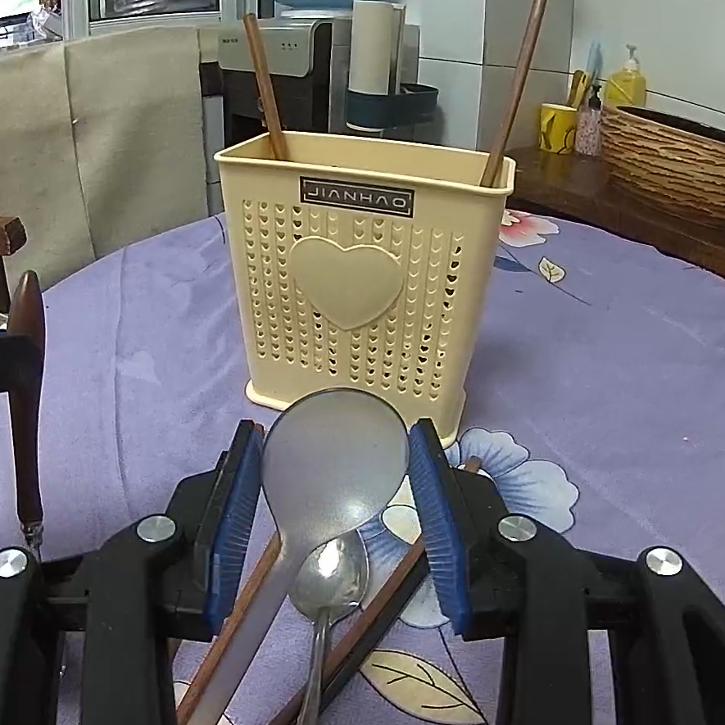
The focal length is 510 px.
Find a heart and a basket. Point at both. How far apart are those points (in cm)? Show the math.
Heart: at (354, 286), depth ≈ 24.4 cm
Basket: at (363, 245), depth ≈ 23.1 cm
Offset across the image ≈ 1.9 cm
Depth offset = 24.4 - 23.1 = 1.3 cm
Total distance = √(offset across the image² + depth offset²) = √(1.9² + 1.3²) = 2.3 cm
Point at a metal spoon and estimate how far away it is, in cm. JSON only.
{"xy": [331, 585], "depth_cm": 19.1}
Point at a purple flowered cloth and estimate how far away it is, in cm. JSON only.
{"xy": [641, 404], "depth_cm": 29.9}
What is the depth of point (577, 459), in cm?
26.3
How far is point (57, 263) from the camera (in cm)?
95.3
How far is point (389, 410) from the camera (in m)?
0.123
